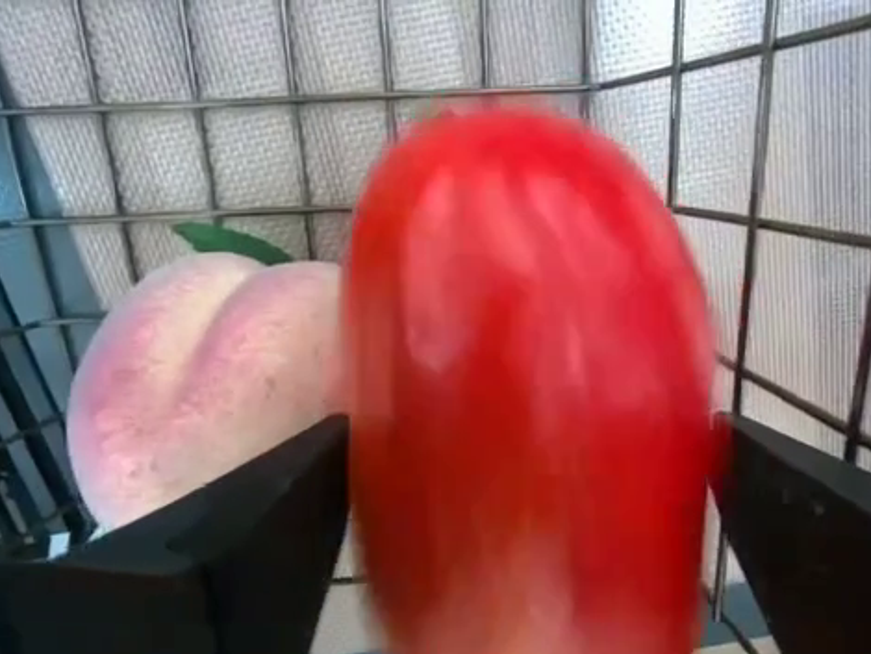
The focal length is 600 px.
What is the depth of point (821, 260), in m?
0.172
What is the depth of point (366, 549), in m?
0.097
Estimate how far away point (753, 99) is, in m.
0.159
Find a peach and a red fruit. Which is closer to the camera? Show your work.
Peach: at (204, 388), depth ≈ 11.4 cm
Red fruit: at (516, 371), depth ≈ 8.4 cm
Comparison: 8.4 < 11.4
Answer: red fruit
